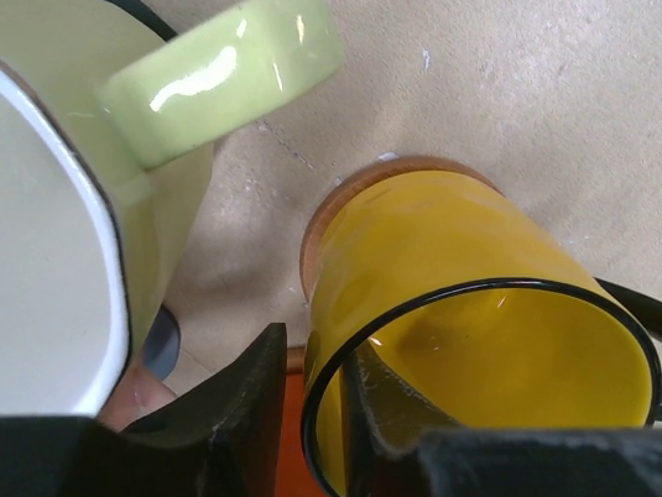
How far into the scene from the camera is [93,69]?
0.074m

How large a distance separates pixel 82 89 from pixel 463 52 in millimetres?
135

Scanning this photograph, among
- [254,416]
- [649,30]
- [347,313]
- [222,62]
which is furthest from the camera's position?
[649,30]

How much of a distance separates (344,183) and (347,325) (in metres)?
0.083

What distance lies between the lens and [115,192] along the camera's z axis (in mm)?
67

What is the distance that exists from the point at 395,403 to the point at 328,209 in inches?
4.29

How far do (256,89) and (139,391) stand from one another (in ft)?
0.463

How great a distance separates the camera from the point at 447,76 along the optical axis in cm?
16.9

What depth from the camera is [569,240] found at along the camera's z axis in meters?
0.199

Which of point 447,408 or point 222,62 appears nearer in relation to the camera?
point 222,62

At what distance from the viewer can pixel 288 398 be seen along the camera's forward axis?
8.15 inches

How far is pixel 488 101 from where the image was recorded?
17.3 centimetres

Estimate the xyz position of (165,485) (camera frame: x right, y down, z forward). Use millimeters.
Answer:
(-16, 24, 48)

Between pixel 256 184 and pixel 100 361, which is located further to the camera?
pixel 256 184

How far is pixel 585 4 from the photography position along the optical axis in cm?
16.0

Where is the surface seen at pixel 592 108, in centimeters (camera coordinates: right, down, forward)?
(9.7, -5.2, 17.5)

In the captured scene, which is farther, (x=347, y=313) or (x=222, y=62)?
(x=347, y=313)

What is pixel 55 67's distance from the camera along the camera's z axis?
6.6 cm

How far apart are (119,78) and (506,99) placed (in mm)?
142

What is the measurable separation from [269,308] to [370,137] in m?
0.084

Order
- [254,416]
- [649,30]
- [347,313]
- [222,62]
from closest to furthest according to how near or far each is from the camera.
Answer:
[222,62]
[254,416]
[347,313]
[649,30]

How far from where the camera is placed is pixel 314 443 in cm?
11.9

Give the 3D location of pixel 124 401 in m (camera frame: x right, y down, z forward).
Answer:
(-0.072, 0.053, 0.167)
